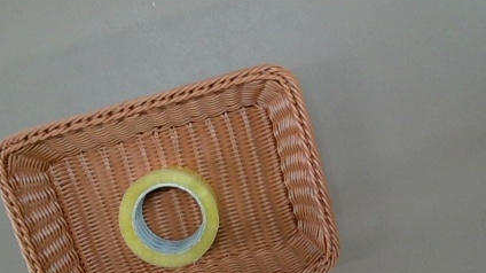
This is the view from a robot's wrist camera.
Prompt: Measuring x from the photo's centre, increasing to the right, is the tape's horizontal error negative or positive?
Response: Negative.

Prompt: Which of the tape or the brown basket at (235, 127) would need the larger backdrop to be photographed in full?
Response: The brown basket.

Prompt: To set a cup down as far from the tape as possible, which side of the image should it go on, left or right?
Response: Right.

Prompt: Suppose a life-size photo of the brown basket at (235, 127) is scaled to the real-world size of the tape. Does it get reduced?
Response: Yes.

